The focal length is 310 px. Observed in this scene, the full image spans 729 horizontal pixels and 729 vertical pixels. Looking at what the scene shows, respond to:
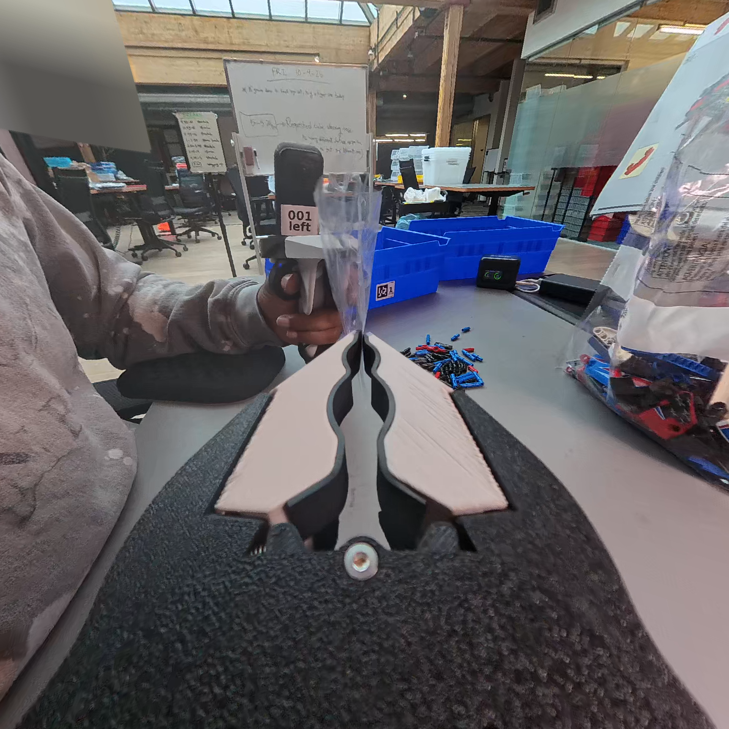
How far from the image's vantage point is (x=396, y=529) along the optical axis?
0.672ft

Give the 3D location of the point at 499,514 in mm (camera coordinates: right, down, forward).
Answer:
(28, 31, 63)

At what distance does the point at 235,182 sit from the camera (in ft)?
8.879

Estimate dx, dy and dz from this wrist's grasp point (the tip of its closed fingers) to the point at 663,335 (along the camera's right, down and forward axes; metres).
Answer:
(0.213, -0.006, 0.065)

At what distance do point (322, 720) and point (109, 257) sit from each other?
46.2 centimetres

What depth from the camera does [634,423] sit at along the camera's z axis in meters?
0.266

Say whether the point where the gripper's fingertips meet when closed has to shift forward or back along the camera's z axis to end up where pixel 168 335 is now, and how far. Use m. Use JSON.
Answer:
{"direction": "forward", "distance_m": 0.209}

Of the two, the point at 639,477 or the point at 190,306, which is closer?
the point at 639,477

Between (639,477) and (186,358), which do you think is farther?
(186,358)

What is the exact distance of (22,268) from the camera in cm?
22.4

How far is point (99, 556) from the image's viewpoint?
198 millimetres

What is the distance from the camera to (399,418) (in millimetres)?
87

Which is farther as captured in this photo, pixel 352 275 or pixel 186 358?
pixel 186 358

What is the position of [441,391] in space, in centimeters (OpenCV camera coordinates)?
(2.4, 0.8, 9.7)

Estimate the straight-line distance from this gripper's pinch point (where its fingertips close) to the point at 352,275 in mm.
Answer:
30

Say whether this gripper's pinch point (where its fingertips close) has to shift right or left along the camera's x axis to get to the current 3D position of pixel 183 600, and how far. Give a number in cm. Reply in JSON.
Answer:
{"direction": "left", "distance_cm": 2.8}

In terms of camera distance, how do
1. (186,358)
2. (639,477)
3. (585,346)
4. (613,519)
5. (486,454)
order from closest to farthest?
(486,454) < (613,519) < (639,477) < (585,346) < (186,358)

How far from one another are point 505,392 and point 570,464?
0.099 meters

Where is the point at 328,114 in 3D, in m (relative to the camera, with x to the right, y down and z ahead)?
(-0.243, -1.713, 2.096)

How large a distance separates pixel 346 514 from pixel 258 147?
2.565 metres

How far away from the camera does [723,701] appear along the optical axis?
0.447 ft

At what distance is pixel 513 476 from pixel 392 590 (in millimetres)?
39

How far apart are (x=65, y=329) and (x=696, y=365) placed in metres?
0.513

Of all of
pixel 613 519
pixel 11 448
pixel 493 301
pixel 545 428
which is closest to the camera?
pixel 11 448

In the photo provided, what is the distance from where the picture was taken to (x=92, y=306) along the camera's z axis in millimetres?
333

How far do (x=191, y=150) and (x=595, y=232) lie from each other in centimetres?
499.0

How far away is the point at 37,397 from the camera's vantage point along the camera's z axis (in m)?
0.196
